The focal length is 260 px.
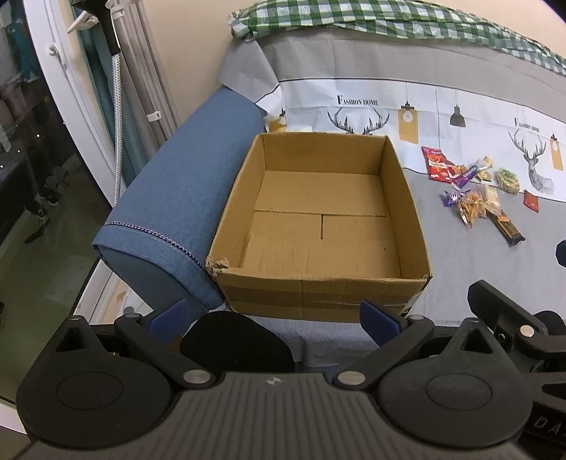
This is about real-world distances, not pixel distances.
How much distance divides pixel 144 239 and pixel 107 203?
942 mm

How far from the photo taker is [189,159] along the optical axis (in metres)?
0.436

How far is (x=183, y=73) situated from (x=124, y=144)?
0.389 meters

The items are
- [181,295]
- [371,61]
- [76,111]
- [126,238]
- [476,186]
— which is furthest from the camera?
[76,111]

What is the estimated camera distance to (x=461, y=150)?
1.936 ft

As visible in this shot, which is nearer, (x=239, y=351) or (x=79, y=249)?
(x=239, y=351)

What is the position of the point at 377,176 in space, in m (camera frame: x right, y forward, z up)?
(0.225, 0.544, 0.133)

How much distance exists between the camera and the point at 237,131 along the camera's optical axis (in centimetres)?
54.0

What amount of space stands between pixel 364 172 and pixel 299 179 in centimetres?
14.7

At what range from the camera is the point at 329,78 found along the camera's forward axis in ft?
2.122

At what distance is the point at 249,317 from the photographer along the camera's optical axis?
0.410 metres

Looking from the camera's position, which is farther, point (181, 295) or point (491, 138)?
point (491, 138)

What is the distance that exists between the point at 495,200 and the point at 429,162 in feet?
0.684

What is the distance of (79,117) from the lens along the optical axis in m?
0.749

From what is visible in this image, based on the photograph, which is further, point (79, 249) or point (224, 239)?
point (79, 249)

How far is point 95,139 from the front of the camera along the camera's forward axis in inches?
33.47

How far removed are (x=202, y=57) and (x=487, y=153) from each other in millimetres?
1041

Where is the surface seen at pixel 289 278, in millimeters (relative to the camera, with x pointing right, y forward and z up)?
(15, 302, -49)

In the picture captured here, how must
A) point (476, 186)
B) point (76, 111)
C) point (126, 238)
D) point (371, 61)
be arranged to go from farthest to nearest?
1. point (76, 111)
2. point (371, 61)
3. point (476, 186)
4. point (126, 238)

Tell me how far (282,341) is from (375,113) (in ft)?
2.153

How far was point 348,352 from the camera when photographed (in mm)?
377

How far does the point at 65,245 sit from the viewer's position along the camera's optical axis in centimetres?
109.1

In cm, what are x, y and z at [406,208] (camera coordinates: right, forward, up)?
(20.4, 37.3, 4.2)
